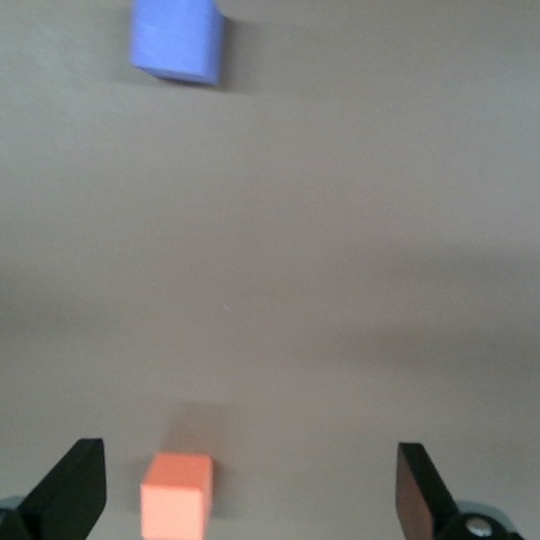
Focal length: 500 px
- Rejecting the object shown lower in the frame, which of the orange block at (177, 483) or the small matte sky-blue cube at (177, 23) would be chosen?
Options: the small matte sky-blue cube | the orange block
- the small matte sky-blue cube
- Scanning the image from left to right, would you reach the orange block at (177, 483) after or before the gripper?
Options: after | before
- before
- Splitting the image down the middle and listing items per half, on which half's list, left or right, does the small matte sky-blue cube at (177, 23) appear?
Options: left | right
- left
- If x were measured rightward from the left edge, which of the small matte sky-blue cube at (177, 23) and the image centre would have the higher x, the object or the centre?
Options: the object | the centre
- the centre
